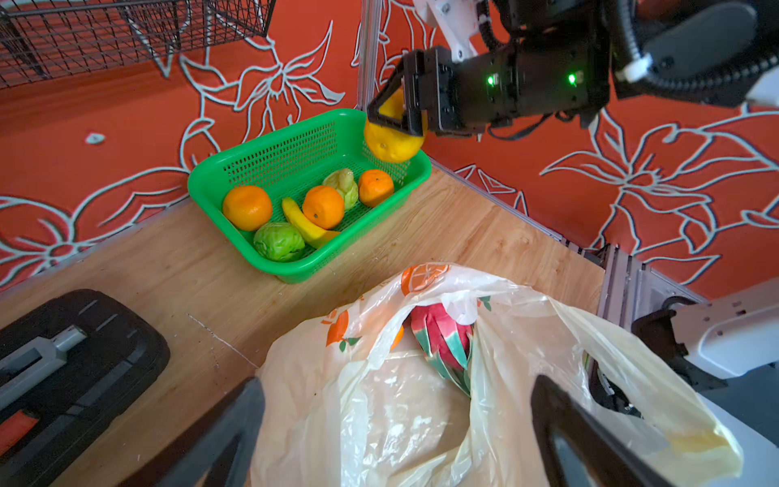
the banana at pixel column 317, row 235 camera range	46.7cm
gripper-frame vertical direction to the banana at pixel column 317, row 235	down
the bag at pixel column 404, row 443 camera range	34.3cm
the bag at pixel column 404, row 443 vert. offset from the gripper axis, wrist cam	down: 28.7cm
